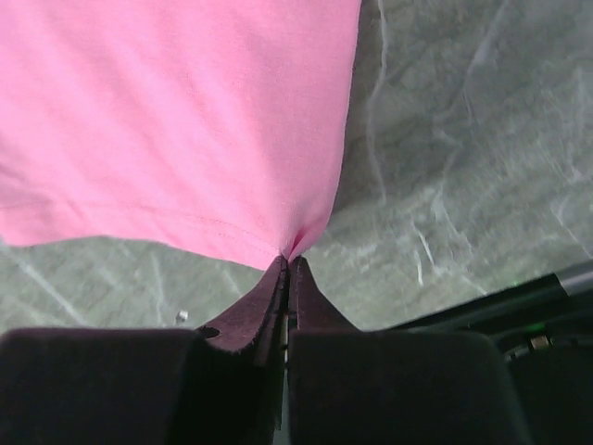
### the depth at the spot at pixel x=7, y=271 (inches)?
Roughly 8.8 in.

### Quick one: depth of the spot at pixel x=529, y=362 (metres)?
Roughly 0.172 m.

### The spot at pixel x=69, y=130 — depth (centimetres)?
Roughly 15.2 cm.

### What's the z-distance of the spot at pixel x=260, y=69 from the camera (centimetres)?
Roughly 12.4 cm.

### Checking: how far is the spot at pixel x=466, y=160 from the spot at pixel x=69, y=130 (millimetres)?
Roughly 163 mm.

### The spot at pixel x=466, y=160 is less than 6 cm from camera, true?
No.

